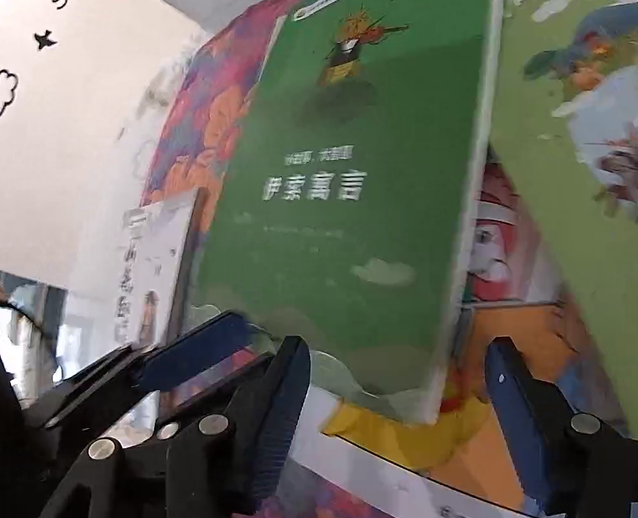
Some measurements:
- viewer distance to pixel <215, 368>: 22.3 cm
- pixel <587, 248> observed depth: 9.8 cm
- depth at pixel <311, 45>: 21.4 cm
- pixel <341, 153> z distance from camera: 16.8 cm
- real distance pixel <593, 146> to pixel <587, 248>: 3.4 cm
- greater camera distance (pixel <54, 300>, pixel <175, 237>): Pixel <54, 300>
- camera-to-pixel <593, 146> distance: 10.1 cm
